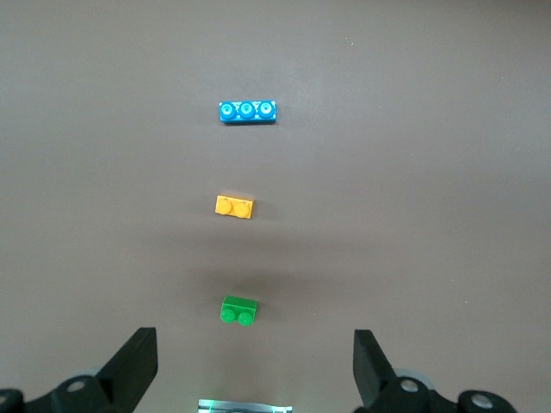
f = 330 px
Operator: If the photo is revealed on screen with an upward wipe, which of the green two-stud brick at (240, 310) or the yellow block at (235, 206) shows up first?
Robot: the green two-stud brick
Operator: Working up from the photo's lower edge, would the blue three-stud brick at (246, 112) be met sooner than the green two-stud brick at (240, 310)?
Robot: no
